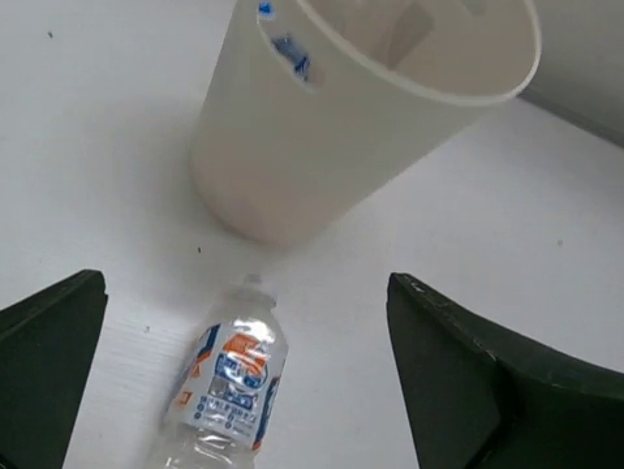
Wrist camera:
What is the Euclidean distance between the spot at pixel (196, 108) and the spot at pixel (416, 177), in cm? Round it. 26 cm
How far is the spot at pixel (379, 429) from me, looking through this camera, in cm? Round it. 45 cm
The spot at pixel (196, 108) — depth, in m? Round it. 0.50 m
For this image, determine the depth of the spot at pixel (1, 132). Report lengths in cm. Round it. 41 cm
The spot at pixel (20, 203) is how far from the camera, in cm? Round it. 39 cm
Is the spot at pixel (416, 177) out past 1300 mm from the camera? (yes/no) no
